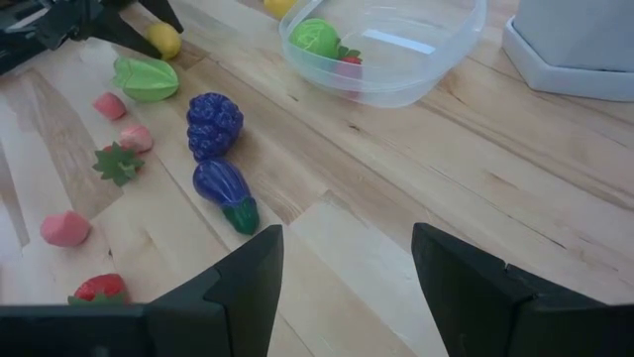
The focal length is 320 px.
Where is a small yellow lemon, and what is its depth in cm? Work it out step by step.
Position in the image: (163, 41)
Edge pixels: (154, 47), (175, 30)
Size in pixels = sqrt((175 - 154)^2 + (47 - 30)^2) = 27 px
Real size: about 3.2 cm
Distance = focal length * real size / size in pixels = 320 * 3.2 / 27 = 37.9 cm
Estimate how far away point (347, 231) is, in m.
0.235
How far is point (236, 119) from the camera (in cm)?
28.8
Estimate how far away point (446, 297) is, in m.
0.083
